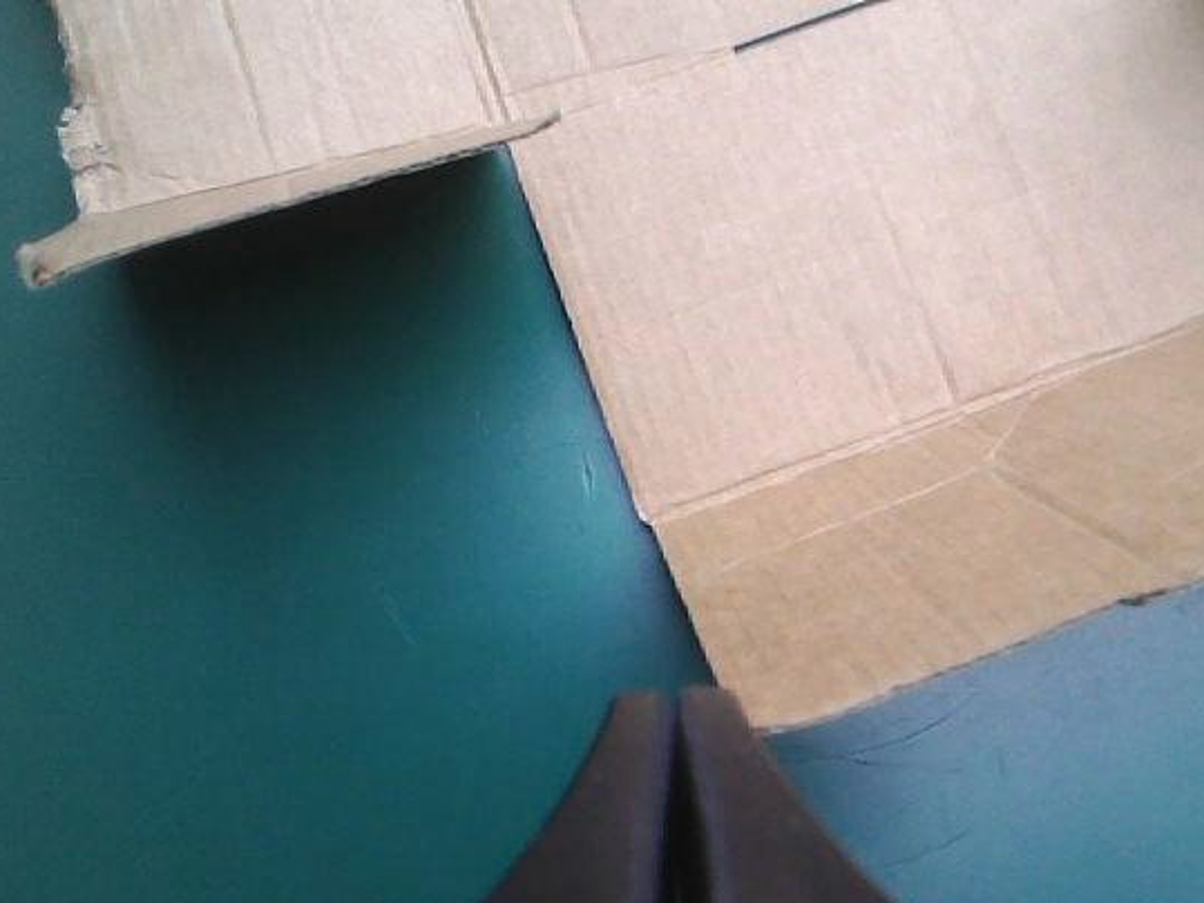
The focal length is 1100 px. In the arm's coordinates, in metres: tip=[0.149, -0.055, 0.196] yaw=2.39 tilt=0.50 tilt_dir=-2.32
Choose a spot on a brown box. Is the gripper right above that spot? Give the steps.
Brown box: at (939, 291)
Going straight down, the gripper lands at: (670, 704)
Error right in the image ≈ 0.062 m
Error up in the image ≈ 0.090 m
Image right, in the arm's axes = (cos(yaw), sin(yaw)) = (cos(2.39), sin(2.39)) = (-0.731, 0.683)
Image up, in the arm's axes = (-sin(yaw), cos(yaw)) = (-0.683, -0.731)
Move = error right × image right + error up × image up = 0.062 × (-0.731, 0.683) + 0.090 × (-0.683, -0.731) = (-0.107, -0.023) m
Goal = tip + move = (0.149, -0.055) + (-0.107, -0.023) = (0.042, -0.078) m
Distance to move = √((-0.107)² + (-0.023)²) = 0.109 m
Lined up (within 0.02 m)? 0.109 ≥ 0.02, so no
